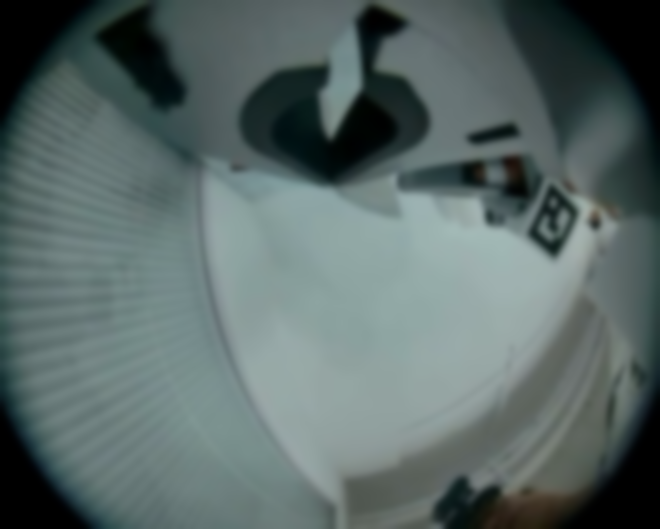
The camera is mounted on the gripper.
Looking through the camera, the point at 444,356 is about 62 centimetres away.
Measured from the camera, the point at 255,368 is 39 centimetres away.
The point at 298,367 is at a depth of 62 centimetres.
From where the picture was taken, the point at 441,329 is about 62 centimetres away.
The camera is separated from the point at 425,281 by 63 centimetres.
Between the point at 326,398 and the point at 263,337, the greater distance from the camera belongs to the point at 326,398.
